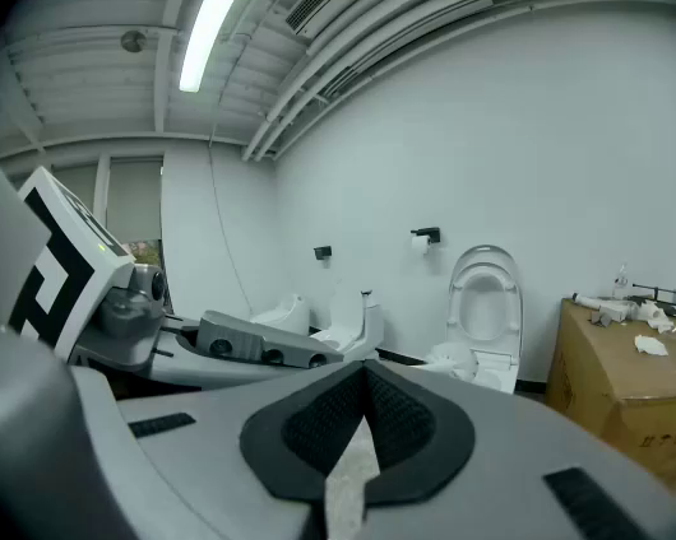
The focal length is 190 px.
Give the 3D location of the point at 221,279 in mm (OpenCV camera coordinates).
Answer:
(-1540, 127, 2389)

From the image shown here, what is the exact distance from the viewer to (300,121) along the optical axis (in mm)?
2109

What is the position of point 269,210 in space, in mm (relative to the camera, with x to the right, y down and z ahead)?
(-1048, -892, 2822)

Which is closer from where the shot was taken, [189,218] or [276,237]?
[189,218]

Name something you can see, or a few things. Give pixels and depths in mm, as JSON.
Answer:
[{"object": "toilet", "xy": [484, 313], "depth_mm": 785}]

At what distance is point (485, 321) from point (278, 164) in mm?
3172

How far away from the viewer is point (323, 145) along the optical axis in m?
1.894

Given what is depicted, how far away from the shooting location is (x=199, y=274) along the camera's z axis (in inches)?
87.07

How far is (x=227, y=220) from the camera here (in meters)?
2.445

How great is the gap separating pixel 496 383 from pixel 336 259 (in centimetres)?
167.7

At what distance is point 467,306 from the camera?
2.792ft

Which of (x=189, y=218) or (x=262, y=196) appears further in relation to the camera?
(x=262, y=196)

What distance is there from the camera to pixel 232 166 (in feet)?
8.001

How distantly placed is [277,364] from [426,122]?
158.7cm

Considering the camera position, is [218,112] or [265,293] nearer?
[218,112]

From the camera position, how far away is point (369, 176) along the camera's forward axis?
59.67 inches

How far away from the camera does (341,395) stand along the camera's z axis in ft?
0.273

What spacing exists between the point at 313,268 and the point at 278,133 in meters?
1.709
